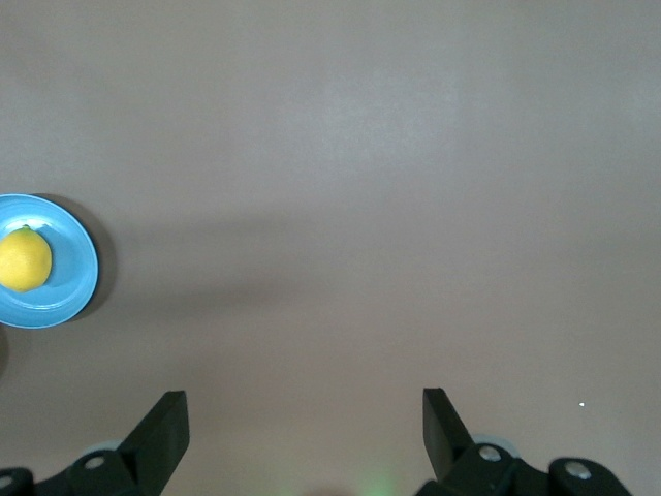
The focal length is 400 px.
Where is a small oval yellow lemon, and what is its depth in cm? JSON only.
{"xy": [26, 257], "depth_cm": 53.5}
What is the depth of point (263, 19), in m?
0.545
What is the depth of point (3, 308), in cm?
58.7
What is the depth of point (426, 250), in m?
0.626
